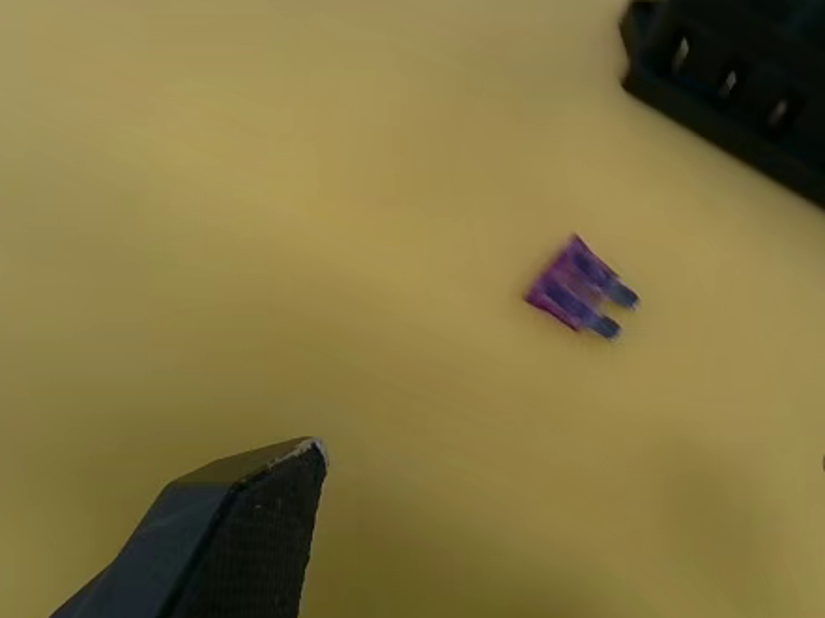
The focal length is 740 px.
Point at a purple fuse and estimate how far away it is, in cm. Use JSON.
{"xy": [578, 283], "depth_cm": 14.8}
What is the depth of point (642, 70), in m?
0.18
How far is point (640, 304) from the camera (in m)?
0.15
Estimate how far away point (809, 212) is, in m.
0.18
